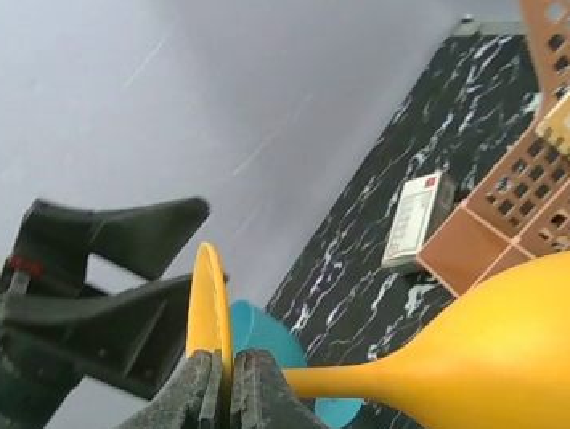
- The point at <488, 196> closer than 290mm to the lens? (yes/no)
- no
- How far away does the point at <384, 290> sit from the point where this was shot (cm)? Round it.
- approximately 74cm
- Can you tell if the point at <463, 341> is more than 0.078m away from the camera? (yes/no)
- yes
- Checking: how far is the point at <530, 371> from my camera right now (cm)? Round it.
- approximately 15cm
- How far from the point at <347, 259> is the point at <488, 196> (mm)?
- approximately 224mm
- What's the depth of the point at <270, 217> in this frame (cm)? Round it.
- approximately 93cm
